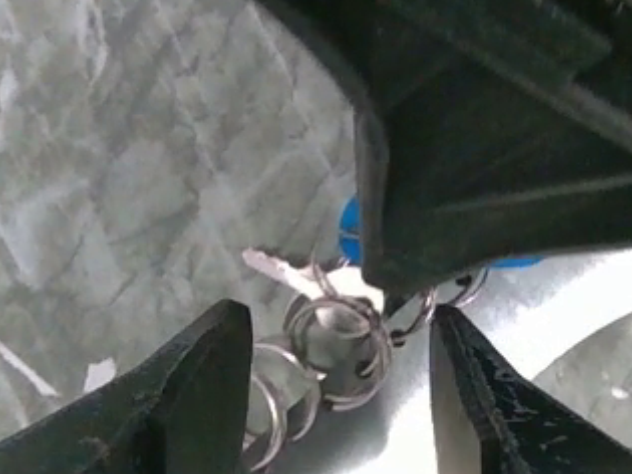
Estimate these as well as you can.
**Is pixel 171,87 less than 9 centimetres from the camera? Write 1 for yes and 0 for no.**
0

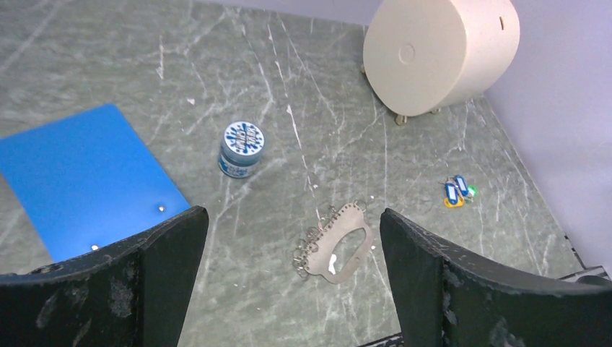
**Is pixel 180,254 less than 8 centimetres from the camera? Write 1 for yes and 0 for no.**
0

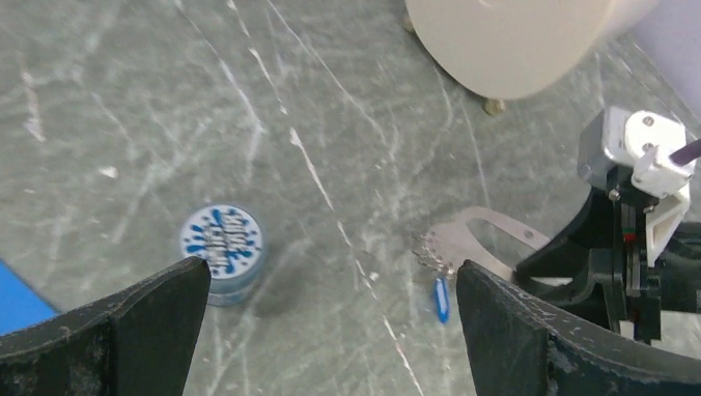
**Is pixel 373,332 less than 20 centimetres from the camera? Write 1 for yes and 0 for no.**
0

